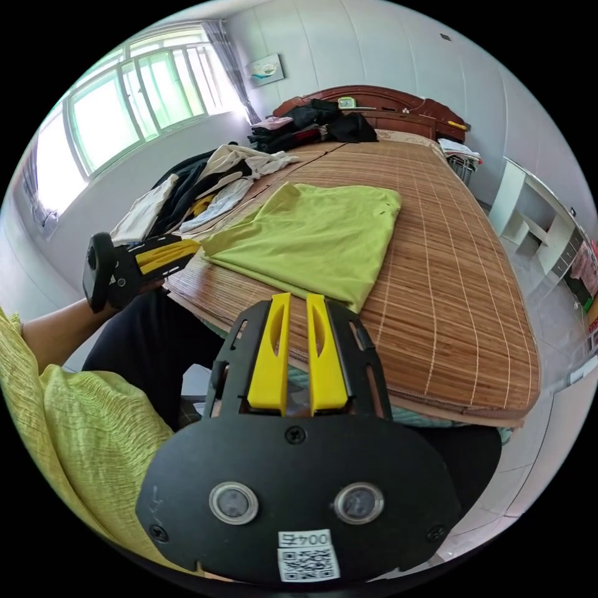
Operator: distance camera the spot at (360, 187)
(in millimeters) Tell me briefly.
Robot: Along the camera's viewing axis, the spot at (360, 187) is 397 mm out.
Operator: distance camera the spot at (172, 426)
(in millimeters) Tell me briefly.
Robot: Along the camera's viewing axis, the spot at (172, 426) is 193 mm out.
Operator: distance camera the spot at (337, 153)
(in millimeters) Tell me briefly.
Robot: Along the camera's viewing axis, the spot at (337, 153) is 771 mm out.
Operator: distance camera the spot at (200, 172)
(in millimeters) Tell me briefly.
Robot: Along the camera's viewing axis, the spot at (200, 172) is 511 mm out.
